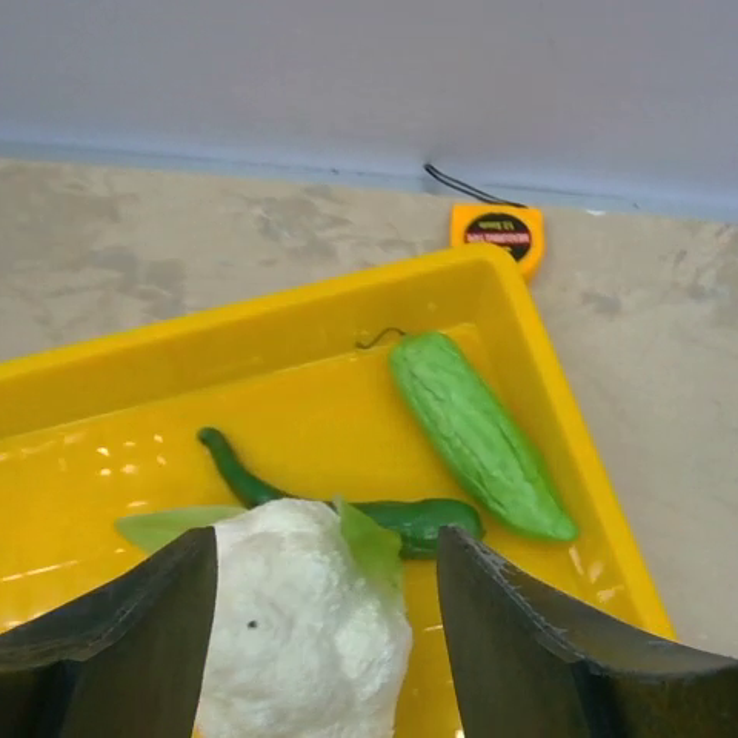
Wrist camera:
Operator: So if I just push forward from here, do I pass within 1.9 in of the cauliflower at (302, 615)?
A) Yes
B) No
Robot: B) No
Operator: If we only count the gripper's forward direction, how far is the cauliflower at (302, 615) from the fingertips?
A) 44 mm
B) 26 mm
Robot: A) 44 mm
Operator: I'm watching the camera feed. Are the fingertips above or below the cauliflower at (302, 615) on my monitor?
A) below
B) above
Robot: B) above
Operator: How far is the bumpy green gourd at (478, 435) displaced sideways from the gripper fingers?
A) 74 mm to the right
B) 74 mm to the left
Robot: A) 74 mm to the right
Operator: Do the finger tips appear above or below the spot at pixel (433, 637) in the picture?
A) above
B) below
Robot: A) above
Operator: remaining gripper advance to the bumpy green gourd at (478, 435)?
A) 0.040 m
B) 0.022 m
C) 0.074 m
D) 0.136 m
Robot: D) 0.136 m
